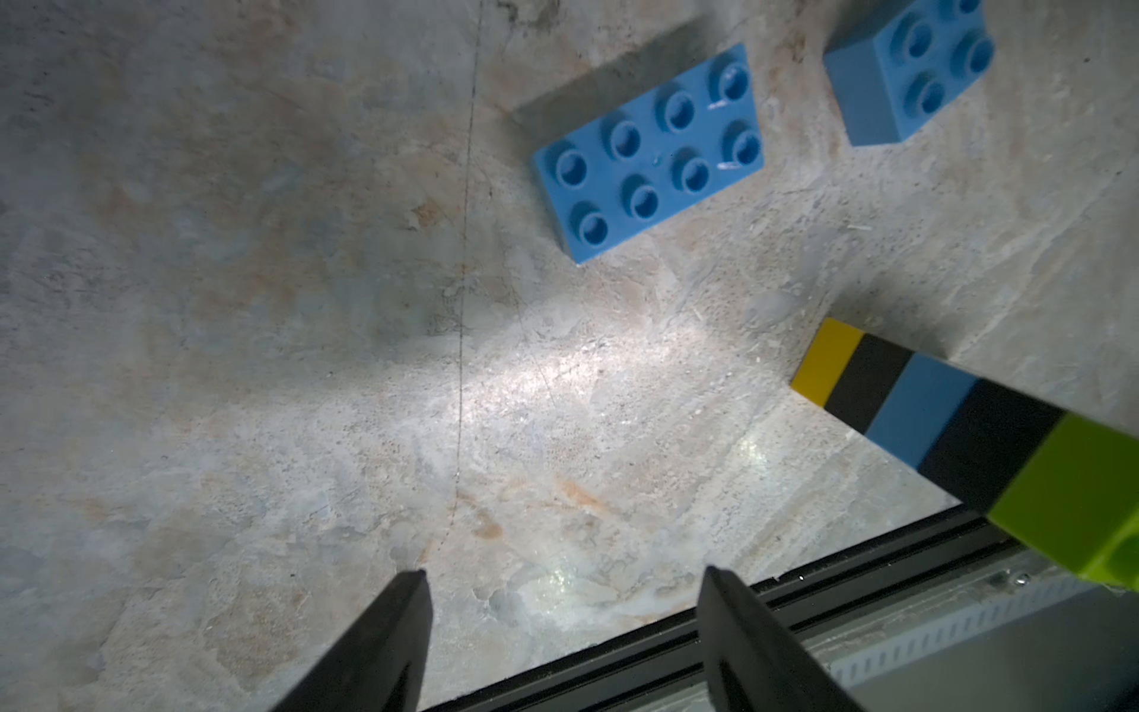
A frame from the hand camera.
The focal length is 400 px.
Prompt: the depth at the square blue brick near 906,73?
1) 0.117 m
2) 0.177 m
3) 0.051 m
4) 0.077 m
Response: 1) 0.117 m

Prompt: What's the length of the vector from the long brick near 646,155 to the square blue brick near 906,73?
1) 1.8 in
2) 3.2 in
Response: 2) 3.2 in

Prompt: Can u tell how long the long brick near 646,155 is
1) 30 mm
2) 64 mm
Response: 2) 64 mm

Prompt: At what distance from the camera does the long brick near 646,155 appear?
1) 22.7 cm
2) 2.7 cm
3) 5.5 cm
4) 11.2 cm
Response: 4) 11.2 cm

